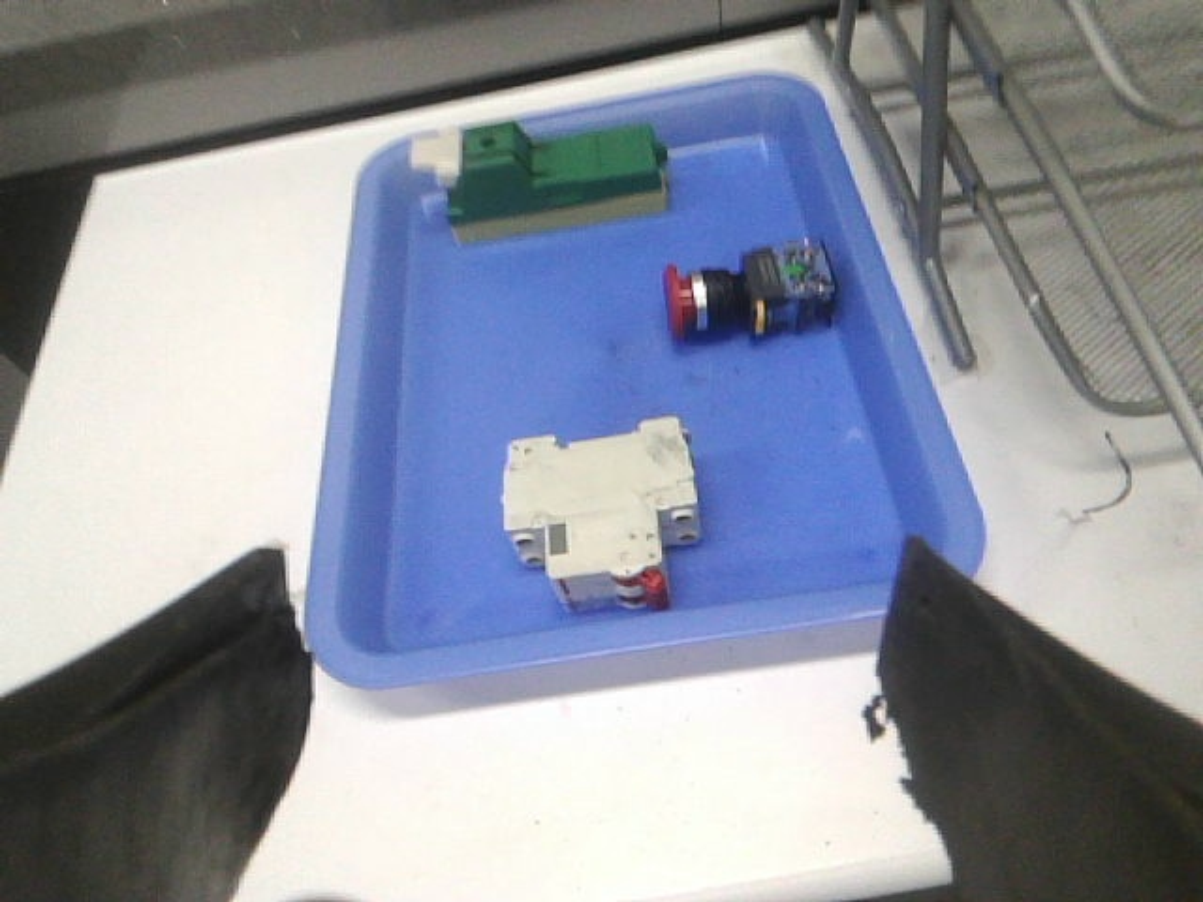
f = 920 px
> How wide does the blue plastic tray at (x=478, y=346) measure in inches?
10 inches.
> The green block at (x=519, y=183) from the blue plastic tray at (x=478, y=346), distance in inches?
4 inches.
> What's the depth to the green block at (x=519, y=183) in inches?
19 inches.
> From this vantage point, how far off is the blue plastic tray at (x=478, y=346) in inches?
18 inches.
